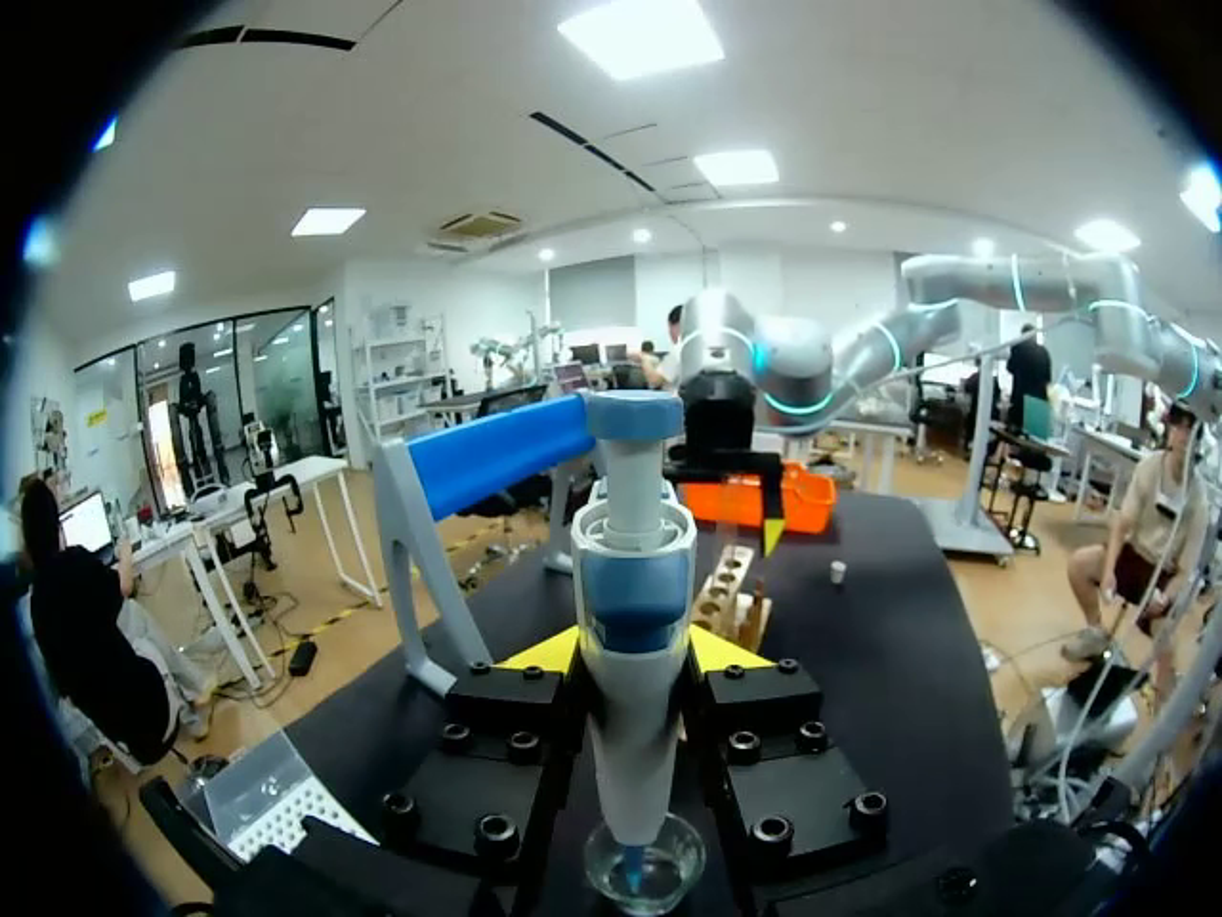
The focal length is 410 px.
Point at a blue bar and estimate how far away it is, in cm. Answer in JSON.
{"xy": [472, 459], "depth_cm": 33.5}
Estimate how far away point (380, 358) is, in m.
4.091
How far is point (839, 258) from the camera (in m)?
4.284
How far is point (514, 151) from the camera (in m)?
2.152
